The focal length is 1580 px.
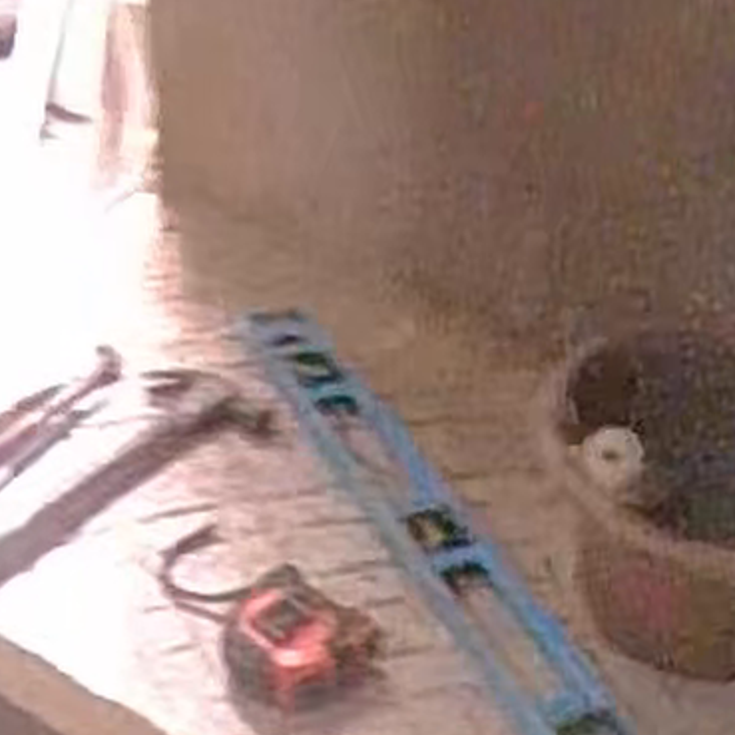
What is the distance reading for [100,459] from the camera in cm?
129.0

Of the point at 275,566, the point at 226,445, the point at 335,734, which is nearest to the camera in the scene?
the point at 335,734

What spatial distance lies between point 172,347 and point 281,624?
439mm

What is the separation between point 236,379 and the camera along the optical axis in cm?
138.1

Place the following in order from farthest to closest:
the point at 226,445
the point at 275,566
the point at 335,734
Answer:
the point at 226,445 > the point at 275,566 > the point at 335,734

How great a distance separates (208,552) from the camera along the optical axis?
1184 millimetres

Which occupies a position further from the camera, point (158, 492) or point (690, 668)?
point (158, 492)

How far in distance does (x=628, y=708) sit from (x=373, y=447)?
34.8 cm

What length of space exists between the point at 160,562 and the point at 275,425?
0.634ft

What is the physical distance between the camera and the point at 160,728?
104.9cm

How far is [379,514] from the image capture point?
122.4cm

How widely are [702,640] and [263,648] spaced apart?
0.304 m

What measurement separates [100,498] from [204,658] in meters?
0.194

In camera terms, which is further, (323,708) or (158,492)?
(158,492)

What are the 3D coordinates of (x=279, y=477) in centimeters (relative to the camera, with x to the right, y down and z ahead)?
(-6.9, 8.8, 126.3)

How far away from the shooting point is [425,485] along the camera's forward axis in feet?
4.107

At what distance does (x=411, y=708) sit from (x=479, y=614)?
0.335ft

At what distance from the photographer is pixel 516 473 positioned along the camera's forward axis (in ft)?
4.117

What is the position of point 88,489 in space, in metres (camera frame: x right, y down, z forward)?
(-0.217, 0.096, 1.248)

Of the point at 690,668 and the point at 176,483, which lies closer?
the point at 690,668

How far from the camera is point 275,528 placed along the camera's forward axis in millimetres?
1215

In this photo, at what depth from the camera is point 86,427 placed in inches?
52.18

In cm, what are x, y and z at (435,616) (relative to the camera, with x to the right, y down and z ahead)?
(4.9, 18.1, 113.5)
